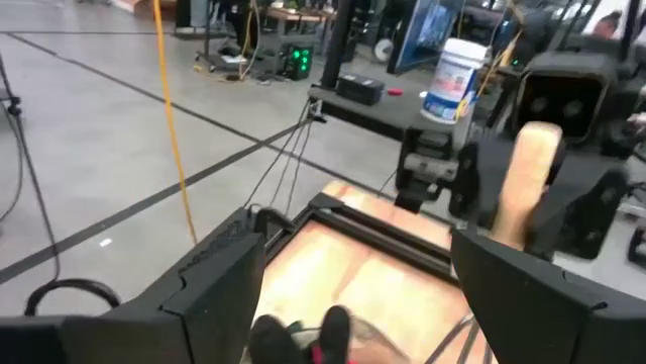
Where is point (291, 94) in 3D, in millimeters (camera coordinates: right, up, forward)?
(-436, 1149, 4140)

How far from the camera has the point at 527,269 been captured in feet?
0.244

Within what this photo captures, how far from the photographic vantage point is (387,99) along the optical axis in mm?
1022

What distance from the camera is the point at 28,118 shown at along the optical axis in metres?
2.347

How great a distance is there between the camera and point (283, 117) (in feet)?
11.224

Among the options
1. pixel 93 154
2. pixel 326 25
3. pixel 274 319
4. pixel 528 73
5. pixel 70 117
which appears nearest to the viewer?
pixel 528 73

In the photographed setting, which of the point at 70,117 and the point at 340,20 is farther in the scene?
the point at 70,117

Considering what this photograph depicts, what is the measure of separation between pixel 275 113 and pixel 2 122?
2115 millimetres

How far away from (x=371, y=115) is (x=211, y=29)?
4627 mm

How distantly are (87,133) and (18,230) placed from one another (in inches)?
41.45

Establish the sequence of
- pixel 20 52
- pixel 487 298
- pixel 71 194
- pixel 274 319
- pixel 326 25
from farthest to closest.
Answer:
pixel 326 25 > pixel 20 52 > pixel 71 194 > pixel 274 319 > pixel 487 298

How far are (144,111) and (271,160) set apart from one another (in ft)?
4.118

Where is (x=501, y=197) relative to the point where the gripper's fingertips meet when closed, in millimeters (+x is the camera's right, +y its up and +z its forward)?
(76, 13, 49)

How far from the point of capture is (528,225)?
144mm

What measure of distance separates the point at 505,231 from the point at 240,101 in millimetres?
3670

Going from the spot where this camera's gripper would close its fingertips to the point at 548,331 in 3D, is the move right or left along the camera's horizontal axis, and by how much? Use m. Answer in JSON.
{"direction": "right", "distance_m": 0.036}

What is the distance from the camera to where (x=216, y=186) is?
2143 millimetres

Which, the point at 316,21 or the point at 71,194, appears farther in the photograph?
the point at 316,21

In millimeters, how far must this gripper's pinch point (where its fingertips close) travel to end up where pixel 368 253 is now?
512

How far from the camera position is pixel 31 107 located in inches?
97.50

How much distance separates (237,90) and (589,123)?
3.952 m

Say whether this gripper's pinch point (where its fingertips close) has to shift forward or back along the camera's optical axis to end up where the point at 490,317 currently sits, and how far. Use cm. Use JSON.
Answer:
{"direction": "back", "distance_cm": 2.3}

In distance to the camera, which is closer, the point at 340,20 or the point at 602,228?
the point at 602,228

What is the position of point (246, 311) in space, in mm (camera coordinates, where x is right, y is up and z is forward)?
(-21, -34, 89)

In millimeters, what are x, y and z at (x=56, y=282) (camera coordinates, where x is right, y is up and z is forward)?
(-860, -310, 1030)

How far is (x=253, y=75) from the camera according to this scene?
4413 mm

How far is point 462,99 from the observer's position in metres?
0.881
